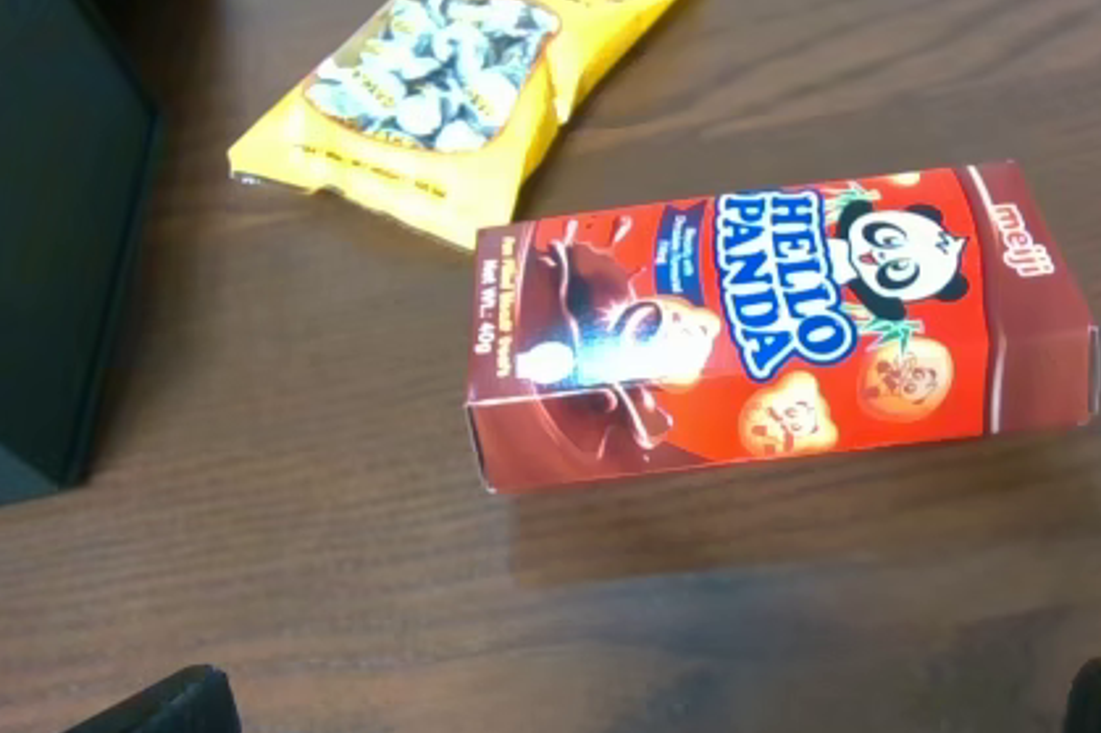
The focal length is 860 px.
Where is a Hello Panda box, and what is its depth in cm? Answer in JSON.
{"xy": [831, 316], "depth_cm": 19.1}
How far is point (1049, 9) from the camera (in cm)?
30.7
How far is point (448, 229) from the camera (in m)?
0.274
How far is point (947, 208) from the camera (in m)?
0.207
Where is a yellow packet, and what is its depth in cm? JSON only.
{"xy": [416, 127], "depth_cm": 27.9}
